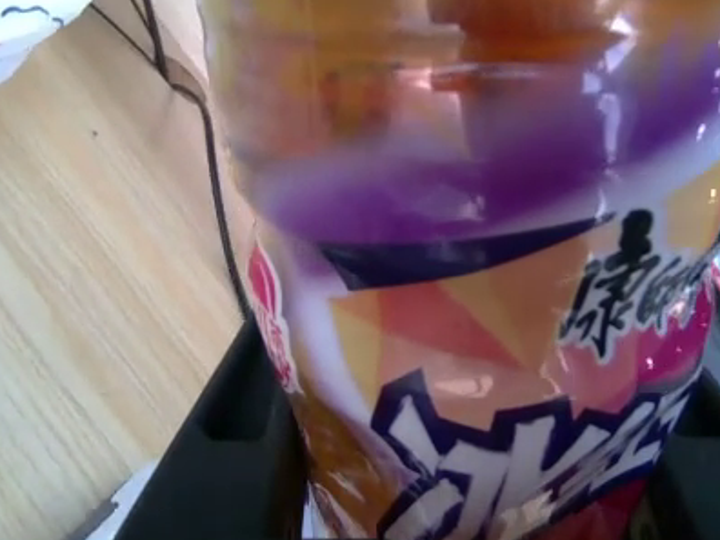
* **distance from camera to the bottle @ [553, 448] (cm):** 7
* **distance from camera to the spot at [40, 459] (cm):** 19
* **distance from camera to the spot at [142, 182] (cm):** 32
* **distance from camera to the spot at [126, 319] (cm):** 25
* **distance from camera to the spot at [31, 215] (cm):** 25
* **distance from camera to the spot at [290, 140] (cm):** 6
